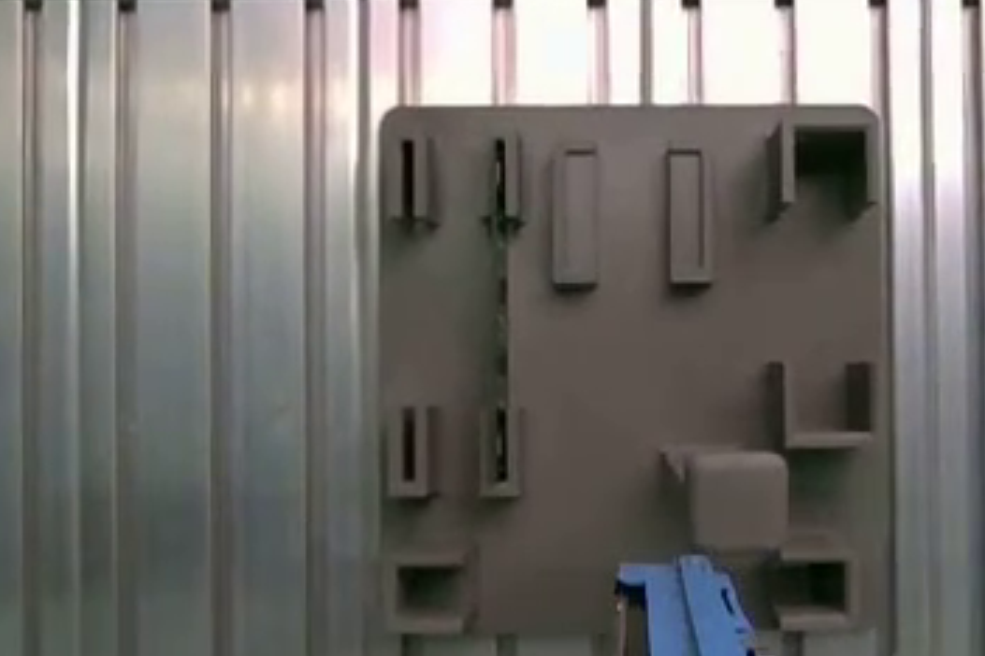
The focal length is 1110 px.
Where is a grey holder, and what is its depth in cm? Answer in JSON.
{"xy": [635, 298], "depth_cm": 45.2}
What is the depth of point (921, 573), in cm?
46.7
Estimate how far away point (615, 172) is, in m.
0.452
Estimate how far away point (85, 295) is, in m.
0.461
